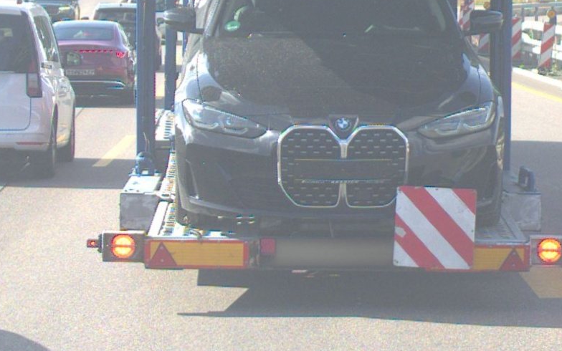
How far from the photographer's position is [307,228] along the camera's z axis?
1470cm

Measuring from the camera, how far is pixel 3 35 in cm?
2417

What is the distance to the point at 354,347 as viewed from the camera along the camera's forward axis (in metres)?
12.4

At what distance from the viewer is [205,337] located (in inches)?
497

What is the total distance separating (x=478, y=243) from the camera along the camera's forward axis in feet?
42.0

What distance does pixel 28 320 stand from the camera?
1314 centimetres

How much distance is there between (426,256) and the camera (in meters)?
12.9

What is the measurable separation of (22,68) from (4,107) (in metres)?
0.43

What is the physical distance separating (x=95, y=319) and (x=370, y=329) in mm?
1558

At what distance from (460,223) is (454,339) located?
667 mm

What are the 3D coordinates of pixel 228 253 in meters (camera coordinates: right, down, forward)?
(-0.28, 0.41, 13.07)

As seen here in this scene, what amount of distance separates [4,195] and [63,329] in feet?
32.6

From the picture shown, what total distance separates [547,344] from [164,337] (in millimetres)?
1949

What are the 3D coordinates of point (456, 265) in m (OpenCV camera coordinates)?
(0.92, 0.47, 12.90)

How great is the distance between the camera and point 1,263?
1627 cm

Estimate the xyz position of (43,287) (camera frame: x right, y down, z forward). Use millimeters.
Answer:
(-1419, 665, 14722)

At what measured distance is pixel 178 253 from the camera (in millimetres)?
13044
